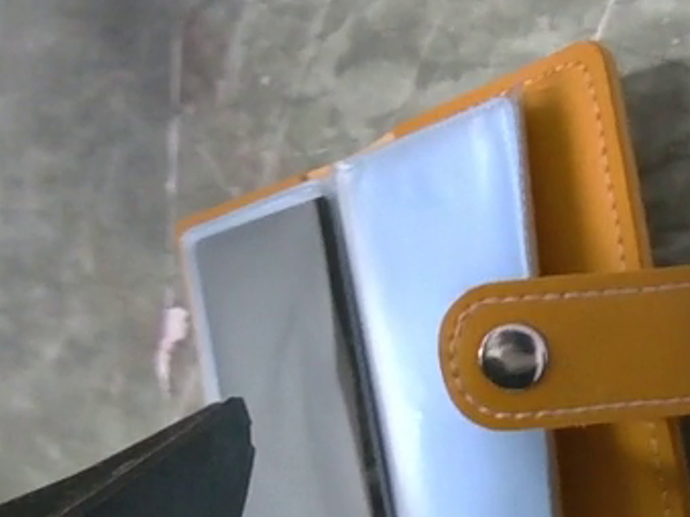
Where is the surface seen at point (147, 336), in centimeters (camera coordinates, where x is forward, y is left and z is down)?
(29.8, 6.1, 2.6)

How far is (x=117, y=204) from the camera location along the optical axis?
30.7 cm

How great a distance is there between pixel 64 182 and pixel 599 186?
9.36 inches

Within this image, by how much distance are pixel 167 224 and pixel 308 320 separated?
0.09 metres

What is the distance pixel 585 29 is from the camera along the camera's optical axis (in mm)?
162

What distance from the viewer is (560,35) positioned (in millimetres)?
167

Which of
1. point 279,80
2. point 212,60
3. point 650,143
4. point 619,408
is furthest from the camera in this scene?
point 212,60

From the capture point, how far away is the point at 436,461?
0.17 metres

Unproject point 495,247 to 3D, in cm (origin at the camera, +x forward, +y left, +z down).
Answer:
(15.4, -2.7, -0.2)

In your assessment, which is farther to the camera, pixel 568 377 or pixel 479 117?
pixel 479 117

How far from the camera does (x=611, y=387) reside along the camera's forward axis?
125 mm

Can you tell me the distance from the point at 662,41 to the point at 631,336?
0.186 ft

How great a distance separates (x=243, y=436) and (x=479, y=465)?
0.142ft

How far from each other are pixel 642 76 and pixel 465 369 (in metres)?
0.07

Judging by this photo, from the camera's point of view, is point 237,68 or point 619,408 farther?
point 237,68

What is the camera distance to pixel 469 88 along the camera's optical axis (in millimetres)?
186

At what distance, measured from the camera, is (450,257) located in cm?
16.6

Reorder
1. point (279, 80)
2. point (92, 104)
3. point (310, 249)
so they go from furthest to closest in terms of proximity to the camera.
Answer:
1. point (92, 104)
2. point (279, 80)
3. point (310, 249)

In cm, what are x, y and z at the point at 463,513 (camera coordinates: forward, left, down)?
(16.6, -2.3, 4.9)

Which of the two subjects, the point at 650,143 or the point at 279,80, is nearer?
the point at 650,143

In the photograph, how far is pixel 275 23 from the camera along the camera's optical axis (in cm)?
23.5

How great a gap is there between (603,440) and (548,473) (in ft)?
0.04

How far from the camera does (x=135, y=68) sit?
0.953ft
